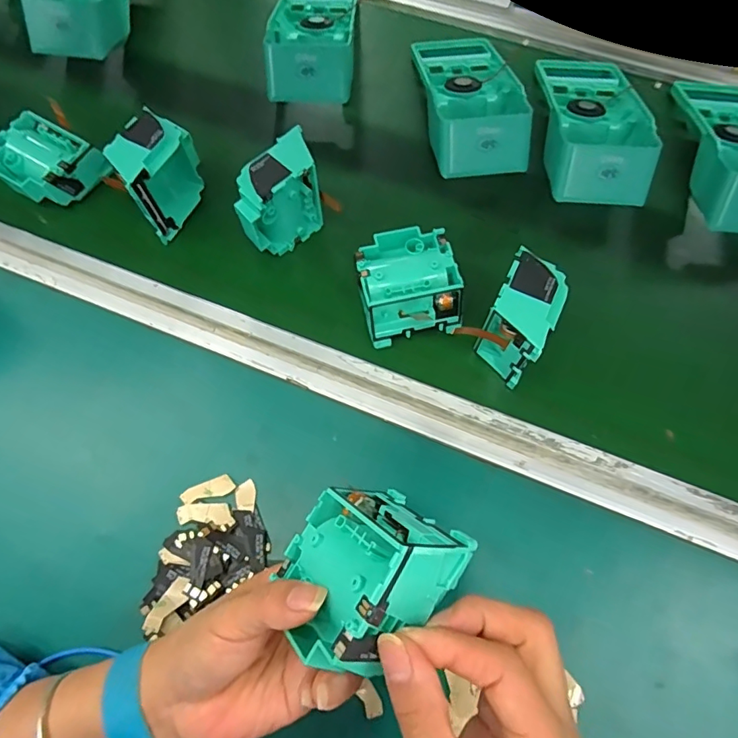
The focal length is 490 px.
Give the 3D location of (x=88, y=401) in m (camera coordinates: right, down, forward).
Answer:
(-0.290, 0.033, 0.503)

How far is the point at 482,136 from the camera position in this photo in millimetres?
410

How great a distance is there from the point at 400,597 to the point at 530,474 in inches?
7.05

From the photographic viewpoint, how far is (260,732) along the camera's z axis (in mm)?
237

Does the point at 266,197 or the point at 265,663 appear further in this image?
the point at 266,197

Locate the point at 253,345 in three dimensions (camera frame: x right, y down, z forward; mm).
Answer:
(-91, -18, 384)

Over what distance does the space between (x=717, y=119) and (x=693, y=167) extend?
6.8cm

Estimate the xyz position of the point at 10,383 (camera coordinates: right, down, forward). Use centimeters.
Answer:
(-34.4, 1.4, 46.9)

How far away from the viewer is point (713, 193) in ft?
1.31

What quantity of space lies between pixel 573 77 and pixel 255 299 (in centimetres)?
37.5

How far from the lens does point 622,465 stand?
0.35 m

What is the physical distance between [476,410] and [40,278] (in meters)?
0.37

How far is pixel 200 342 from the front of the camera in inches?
15.07

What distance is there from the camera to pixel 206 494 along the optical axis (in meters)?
0.34

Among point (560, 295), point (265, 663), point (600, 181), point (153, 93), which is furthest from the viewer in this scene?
point (153, 93)

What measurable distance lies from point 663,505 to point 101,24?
64.7 cm

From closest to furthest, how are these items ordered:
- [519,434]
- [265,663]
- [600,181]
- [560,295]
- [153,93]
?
[265,663] < [560,295] < [519,434] < [600,181] < [153,93]

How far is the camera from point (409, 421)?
363mm

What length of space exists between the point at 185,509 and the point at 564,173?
0.40 meters

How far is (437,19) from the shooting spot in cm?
53.2

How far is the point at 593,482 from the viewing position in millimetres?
343

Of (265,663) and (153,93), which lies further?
(153,93)

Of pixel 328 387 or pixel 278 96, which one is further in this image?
pixel 278 96
